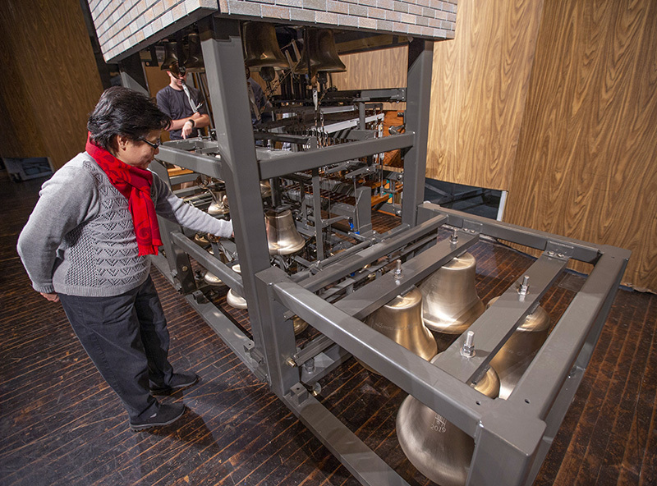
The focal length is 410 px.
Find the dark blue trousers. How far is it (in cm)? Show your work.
Pixel: (125, 343)
Opposite edges: (103, 297), (156, 410)
Size in pixels = √((156 − 103)² + (410 − 297)²) = 125 px
True size ≈ 58.3 cm
Distance = focal length × true size / size in pixels = 410 × 58.3 / 125 = 191.2 cm
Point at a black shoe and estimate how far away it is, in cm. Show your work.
Pixel: (160, 417)
Opposite edges: (130, 428), (184, 407)
Size in pixels = √((184 − 130)² + (428 − 407)²) = 58 px
True size ≈ 29.8 cm
Distance = focal length × true size / size in pixels = 410 × 29.8 / 58 = 210.7 cm
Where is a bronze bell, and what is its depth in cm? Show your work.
Pixel: (520, 350)
Opposite edges: (499, 396), (541, 307)
Size in pixels = √((541 − 499)² + (396 − 307)²) = 98 px
True size ≈ 40.6 cm
Distance = focal length × true size / size in pixels = 410 × 40.6 / 98 = 169.9 cm
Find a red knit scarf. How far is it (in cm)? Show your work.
Pixel: (134, 194)
Opposite edges: (89, 134), (157, 254)
Size in pixels = √((157 − 89)² + (254 − 134)²) = 138 px
True size ≈ 57.9 cm
Distance = focal length × true size / size in pixels = 410 × 57.9 / 138 = 172.0 cm
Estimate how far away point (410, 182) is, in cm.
232.5
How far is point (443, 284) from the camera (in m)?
1.982
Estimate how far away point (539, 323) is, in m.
1.672
